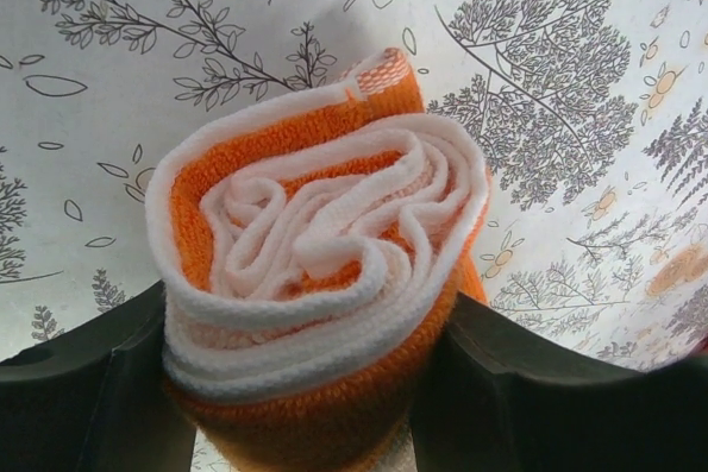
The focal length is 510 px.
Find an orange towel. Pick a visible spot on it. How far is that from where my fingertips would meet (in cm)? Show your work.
Where the fingertips would meet: at (305, 259), depth ≈ 14.9 cm
Orange towel: at (317, 199), depth ≈ 10.3 cm
Ahead = object depth − fingertip depth = 10.3 − 14.9 = -4.6 cm
Right of the fingertips ≈ 0.3 cm
Down from the fingertips ≈ -1.8 cm
Straight-line distance = √(ahead² + right² + down²) = √((-4.6)² + 0.3² + (-1.8)²) = 4.9 cm
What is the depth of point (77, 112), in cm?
10.9
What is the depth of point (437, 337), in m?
0.09
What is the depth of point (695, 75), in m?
0.21
